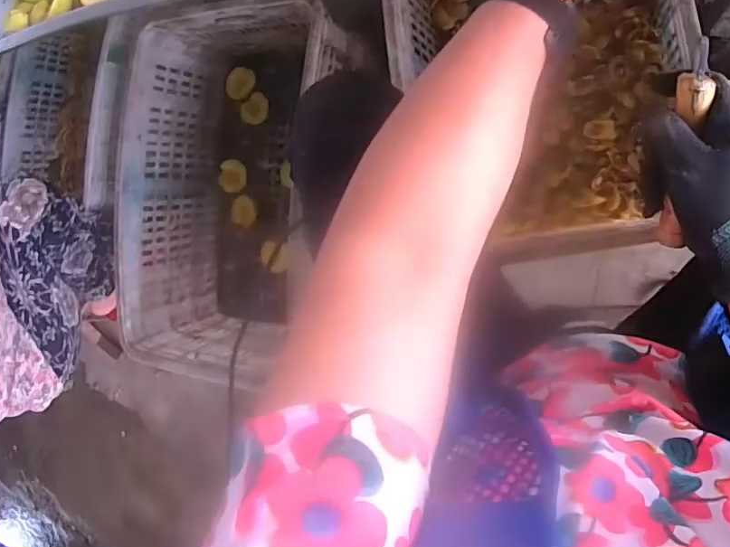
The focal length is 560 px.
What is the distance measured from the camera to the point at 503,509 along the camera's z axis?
0.747 feet

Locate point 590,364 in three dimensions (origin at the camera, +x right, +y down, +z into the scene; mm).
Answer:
(161, 67, 376)

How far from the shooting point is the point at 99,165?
93.4 cm

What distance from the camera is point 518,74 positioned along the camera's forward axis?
0.30m

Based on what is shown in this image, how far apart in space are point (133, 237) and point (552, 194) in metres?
0.69

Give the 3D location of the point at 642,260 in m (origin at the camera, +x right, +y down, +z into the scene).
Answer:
(0.444, -0.022, 0.816)

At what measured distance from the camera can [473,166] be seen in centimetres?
29.6

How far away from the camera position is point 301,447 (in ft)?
0.69

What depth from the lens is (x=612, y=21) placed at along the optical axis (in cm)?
66.2

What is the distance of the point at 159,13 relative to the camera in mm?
787

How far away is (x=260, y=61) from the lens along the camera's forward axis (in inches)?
38.95

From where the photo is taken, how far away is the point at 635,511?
0.778 feet

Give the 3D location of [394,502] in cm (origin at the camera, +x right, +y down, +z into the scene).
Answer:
(0.7, 8.9, 20.7)
